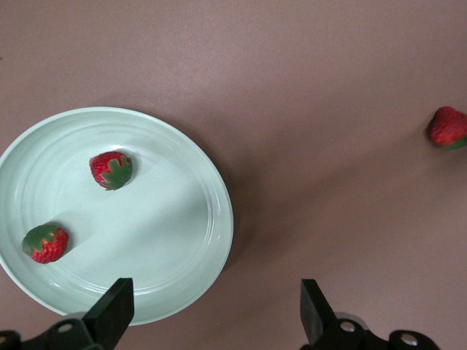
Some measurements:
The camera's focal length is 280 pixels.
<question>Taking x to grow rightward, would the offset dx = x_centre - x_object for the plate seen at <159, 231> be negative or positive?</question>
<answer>positive</answer>
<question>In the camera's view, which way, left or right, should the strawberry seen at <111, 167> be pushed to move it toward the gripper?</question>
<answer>right</answer>
